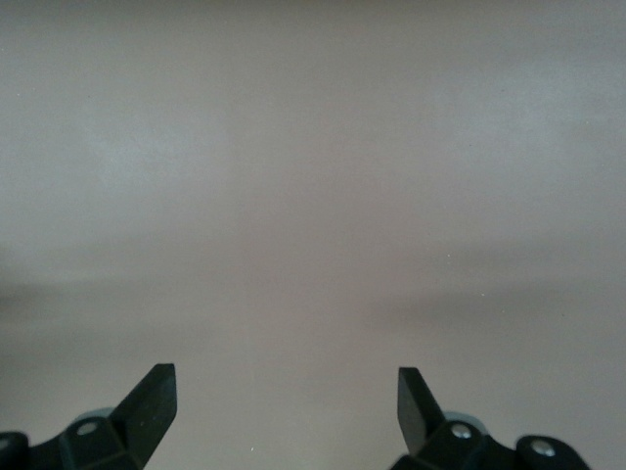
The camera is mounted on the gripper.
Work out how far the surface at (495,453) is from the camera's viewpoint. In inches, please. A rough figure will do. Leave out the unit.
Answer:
4
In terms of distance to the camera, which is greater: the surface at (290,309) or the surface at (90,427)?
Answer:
surface at (290,309)
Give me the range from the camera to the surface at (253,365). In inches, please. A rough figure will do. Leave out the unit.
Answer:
23
